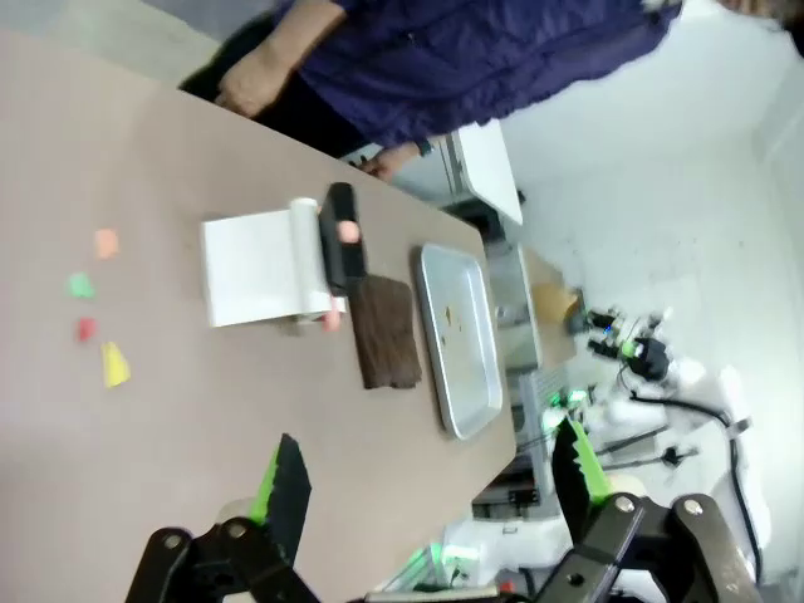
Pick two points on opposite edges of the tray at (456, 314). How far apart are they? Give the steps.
True size ~ 36.7 cm
Opposite edges: (444, 247), (477, 431)
Size in the image = sqrt((477 - 444)**2 + (431 - 247)**2) = 187 px
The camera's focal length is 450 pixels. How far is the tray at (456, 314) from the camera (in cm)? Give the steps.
Depth = focal length * true size / size in the image = 450 * 36.7 / 187 = 88.3 cm
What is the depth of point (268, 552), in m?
0.087
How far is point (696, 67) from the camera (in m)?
2.347
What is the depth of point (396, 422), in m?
0.650
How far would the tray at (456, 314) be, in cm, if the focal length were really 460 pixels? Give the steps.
Depth = focal length * true size / size in the image = 460 * 36.7 / 187 = 90.3 cm
